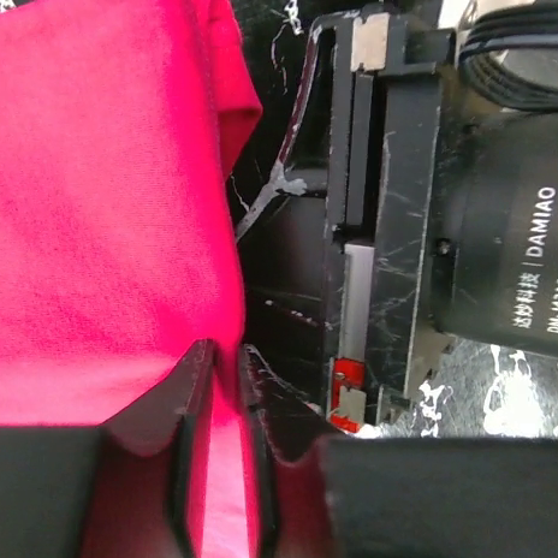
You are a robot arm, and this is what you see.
The Euclidean distance from the gripper fingertips to the red cloth located at (25, 217) is 7.9 centimeters.
